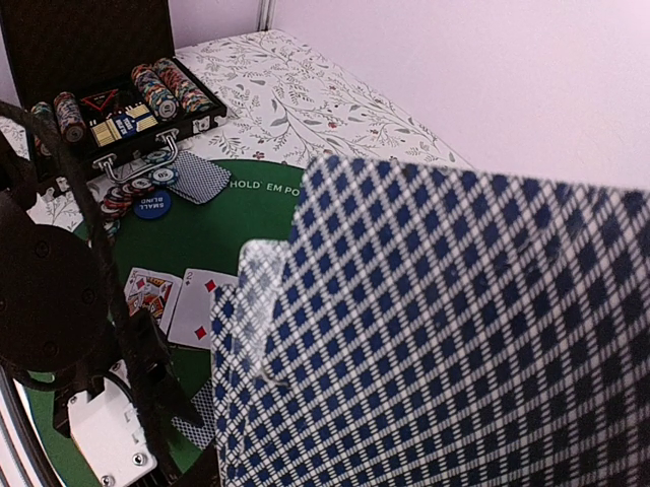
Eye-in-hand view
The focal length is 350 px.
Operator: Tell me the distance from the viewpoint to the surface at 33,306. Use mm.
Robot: It's about 91 mm away.
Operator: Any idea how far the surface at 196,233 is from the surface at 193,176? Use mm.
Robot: Around 91 mm, point to point.
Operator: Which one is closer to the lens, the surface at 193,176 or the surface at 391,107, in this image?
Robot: The nearer one is the surface at 193,176.
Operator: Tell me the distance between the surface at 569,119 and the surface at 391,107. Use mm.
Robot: approx 336 mm
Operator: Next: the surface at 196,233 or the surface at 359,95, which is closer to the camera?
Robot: The nearer one is the surface at 196,233.
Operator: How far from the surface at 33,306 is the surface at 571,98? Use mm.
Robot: That's roughly 601 mm.
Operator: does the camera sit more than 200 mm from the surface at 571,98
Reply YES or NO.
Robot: YES.
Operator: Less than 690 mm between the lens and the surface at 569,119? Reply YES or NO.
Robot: YES.
